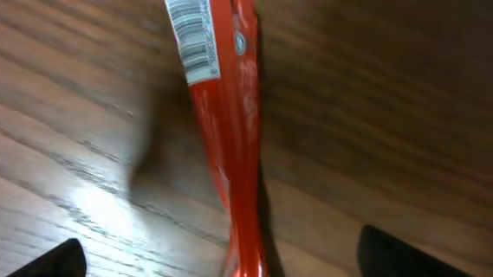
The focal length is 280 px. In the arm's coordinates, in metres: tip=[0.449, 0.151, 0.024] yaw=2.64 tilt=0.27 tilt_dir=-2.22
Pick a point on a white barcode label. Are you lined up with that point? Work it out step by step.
White barcode label: at (197, 39)
Going straight down, the gripper lands at: (210, 221)
Gap right in the image: about -0.006 m
Gap up in the image: about 0.075 m
Image right, in the arm's axes = (cos(yaw), sin(yaw)) = (cos(2.64), sin(2.64)) = (-0.877, 0.481)
Image up, in the arm's axes = (-sin(yaw), cos(yaw)) = (-0.481, -0.877)
Move = gap right * image right + gap up * image up = -0.006 * (-0.877, 0.481) + 0.075 * (-0.481, -0.877) = (-0.031, -0.069) m
Goal = tip + move = (0.449, 0.151) + (-0.031, -0.069) = (0.418, 0.082) m
Length of the move = sqrt((-0.031)^2 + (-0.069)^2) = 0.076 m
Lined up (within 0.02 m)? 0.076 >= 0.02, so no
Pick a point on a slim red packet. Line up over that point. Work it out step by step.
Slim red packet: at (233, 164)
Going straight down, the gripper lands at: (210, 221)
Gap right in the image: about 0.008 m
Gap up in the image: about 0.029 m
Image right, in the arm's axes = (cos(yaw), sin(yaw)) = (cos(2.64), sin(2.64)) = (-0.877, 0.481)
Image up, in the arm's axes = (-sin(yaw), cos(yaw)) = (-0.481, -0.877)
Move = gap right * image right + gap up * image up = 0.008 * (-0.877, 0.481) + 0.029 * (-0.481, -0.877) = (-0.021, -0.022) m
Goal = tip + move = (0.449, 0.151) + (-0.021, -0.022) = (0.428, 0.129) m
Length of the move = sqrt((-0.021)^2 + (-0.022)^2) = 0.030 m
Lined up before the move (within 0.02 m)? 0.030 >= 0.02, so no
